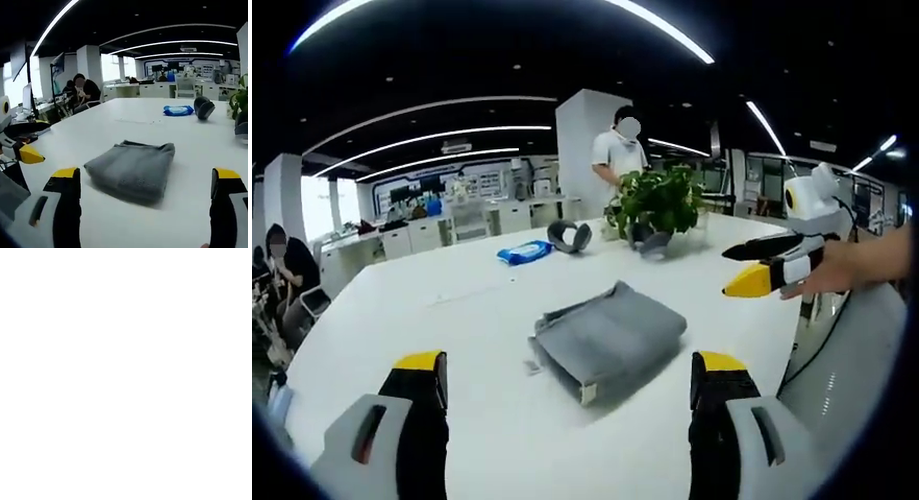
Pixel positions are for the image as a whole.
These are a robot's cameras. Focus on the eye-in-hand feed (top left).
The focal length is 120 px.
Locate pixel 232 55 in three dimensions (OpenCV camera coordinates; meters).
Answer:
(5.313, -3.489, 3.147)

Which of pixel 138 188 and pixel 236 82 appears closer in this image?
pixel 138 188

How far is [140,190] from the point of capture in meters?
0.199

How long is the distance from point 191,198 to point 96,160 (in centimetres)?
24.9

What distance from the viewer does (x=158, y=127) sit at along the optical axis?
50.9 centimetres

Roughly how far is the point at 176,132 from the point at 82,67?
16.049 feet

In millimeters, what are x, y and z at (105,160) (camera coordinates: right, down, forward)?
(-51, 94, 291)

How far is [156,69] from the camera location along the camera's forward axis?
527.1cm

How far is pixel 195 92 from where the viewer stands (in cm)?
222.8

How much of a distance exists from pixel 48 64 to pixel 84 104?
3.531 metres

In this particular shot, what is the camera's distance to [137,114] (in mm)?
729

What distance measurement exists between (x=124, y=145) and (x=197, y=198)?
0.252 meters

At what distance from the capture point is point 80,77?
2140mm

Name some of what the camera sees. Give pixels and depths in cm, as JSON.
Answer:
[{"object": "white desk", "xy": [191, 155], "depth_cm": 30.2}]

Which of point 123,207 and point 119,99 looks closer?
point 123,207

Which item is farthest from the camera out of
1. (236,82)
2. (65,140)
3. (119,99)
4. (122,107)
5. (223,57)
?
(223,57)

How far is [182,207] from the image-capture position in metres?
0.164

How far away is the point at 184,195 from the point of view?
0.191 meters
